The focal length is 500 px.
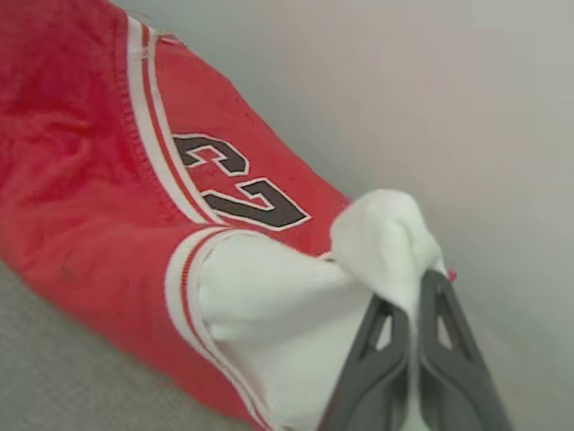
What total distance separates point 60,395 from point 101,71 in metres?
0.188

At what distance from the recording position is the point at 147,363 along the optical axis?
0.231 m

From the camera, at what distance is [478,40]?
34.4 centimetres

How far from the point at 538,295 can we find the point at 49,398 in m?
0.372

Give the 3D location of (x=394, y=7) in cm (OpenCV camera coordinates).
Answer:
(8.2, -15.9, 37.5)

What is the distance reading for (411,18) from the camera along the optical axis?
369mm

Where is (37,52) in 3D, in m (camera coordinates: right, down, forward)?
(-0.135, -0.090, 0.315)

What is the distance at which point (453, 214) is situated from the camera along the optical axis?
423mm

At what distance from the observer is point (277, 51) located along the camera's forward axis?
464mm

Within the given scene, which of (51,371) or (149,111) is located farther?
(149,111)

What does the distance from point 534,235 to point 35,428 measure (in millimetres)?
357

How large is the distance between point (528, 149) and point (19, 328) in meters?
0.336

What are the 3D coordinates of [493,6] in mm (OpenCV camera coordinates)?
(142, -147, 327)

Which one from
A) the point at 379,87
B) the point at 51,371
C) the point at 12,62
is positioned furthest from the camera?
the point at 379,87

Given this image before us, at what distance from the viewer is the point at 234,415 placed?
22.0cm

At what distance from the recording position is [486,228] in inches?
16.07

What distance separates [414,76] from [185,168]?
199mm

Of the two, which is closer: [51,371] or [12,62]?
[51,371]

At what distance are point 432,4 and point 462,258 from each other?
0.220 m

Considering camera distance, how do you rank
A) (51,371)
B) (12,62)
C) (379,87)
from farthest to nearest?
(379,87) > (12,62) > (51,371)

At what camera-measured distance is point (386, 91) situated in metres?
0.411

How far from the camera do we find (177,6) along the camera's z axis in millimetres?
515
